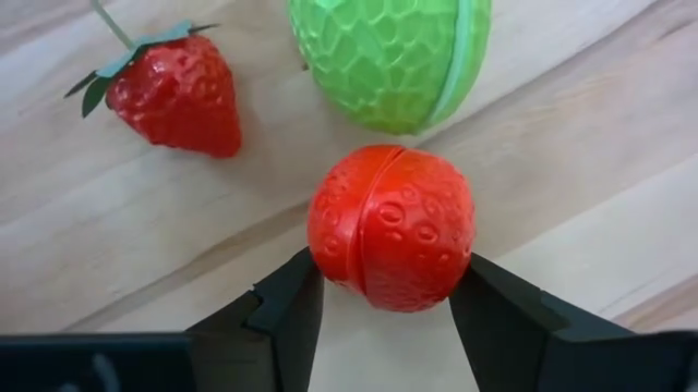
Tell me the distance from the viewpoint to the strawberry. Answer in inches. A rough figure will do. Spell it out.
three inches
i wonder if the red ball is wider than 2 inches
no
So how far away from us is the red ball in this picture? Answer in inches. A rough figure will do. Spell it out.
three inches
